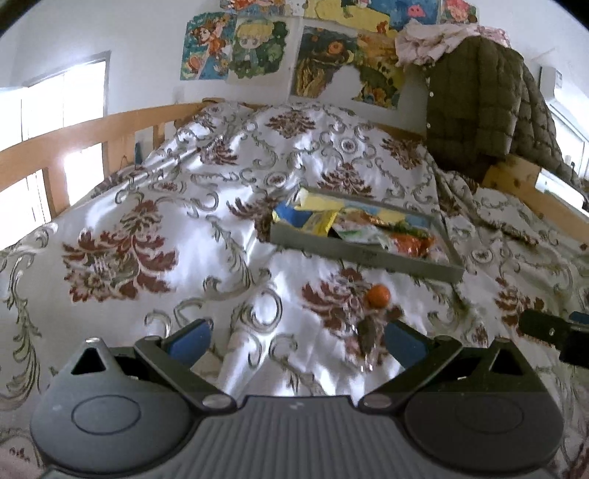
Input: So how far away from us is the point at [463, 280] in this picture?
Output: The camera is separated from the point at [463, 280] by 44 centimeters.
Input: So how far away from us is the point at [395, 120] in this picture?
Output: The camera is separated from the point at [395, 120] by 120 centimeters.
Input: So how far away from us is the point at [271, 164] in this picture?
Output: The camera is separated from the point at [271, 164] by 71 centimeters.
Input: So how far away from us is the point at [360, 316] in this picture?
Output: The camera is separated from the point at [360, 316] by 35 centimeters.
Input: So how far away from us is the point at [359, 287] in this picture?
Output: The camera is separated from the point at [359, 287] by 41 centimeters.
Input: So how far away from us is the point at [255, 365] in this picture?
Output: The camera is separated from the point at [255, 365] by 23 centimeters.
